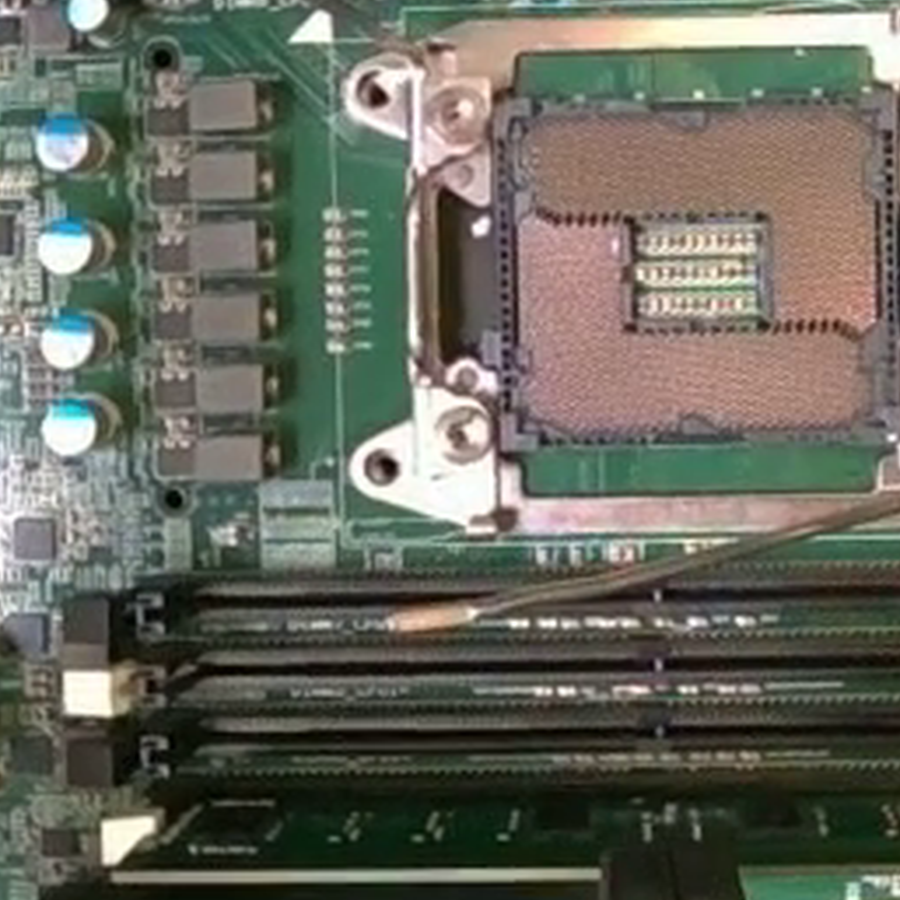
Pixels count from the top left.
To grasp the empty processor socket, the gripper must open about 2.2in.
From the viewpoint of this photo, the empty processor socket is 8.0in away.
